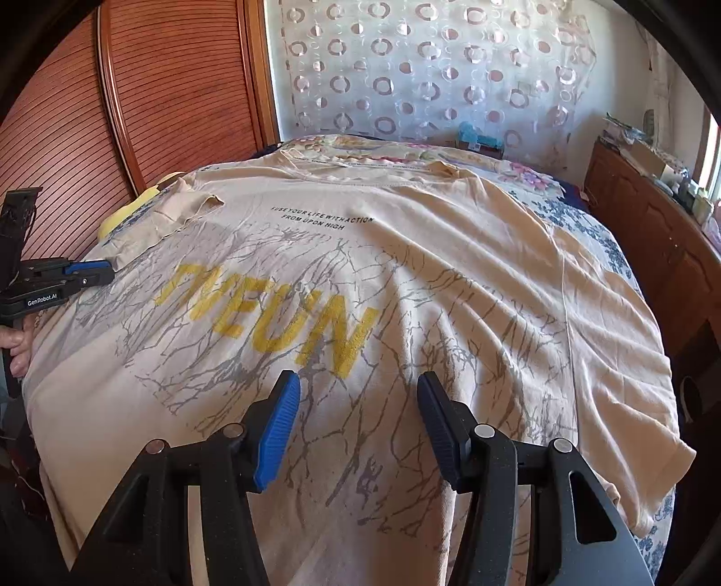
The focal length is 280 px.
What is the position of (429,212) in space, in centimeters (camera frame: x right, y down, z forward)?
(6.6, -9.0, 25.1)

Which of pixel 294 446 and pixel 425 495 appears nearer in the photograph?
pixel 425 495

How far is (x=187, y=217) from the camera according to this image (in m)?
0.276

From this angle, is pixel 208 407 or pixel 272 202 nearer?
pixel 208 407

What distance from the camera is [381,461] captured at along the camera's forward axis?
0.118 meters

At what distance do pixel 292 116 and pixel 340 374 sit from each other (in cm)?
233.8

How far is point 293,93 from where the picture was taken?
1.654 metres

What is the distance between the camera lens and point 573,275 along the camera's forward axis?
0.188 m

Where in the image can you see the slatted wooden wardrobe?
[180, 81]

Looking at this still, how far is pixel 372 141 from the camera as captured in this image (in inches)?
48.35

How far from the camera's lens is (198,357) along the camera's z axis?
15.8cm

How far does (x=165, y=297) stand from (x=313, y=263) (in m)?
0.130

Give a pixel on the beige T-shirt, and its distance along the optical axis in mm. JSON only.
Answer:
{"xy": [405, 280], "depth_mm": 196}

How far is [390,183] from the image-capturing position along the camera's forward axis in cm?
30.2

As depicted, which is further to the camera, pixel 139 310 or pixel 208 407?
pixel 139 310

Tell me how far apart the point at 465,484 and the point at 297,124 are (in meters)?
2.407

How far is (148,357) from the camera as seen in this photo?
0.510 feet

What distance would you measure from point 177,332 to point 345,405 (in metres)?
0.130

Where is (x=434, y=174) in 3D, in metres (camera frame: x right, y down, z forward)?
(0.095, -0.169, 0.321)
